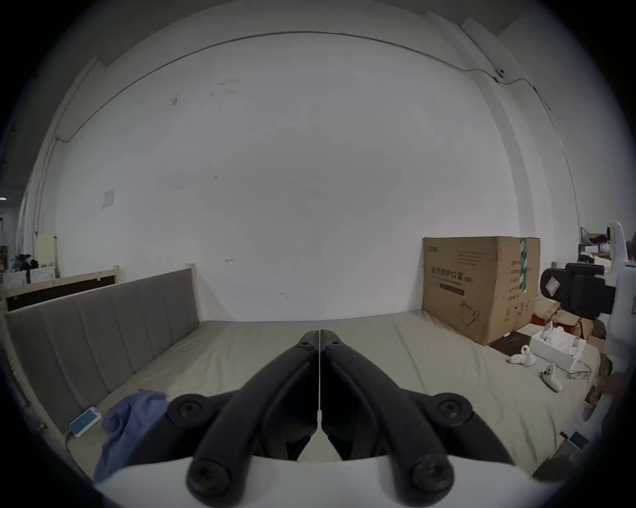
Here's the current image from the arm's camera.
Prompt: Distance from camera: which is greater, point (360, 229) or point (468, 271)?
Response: Point (360, 229)

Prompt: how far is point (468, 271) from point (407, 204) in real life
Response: 584 mm

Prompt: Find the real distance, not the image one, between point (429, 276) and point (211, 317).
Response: 1466 mm

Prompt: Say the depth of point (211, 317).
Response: 1089 mm

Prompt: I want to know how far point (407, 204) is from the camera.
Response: 1123 mm

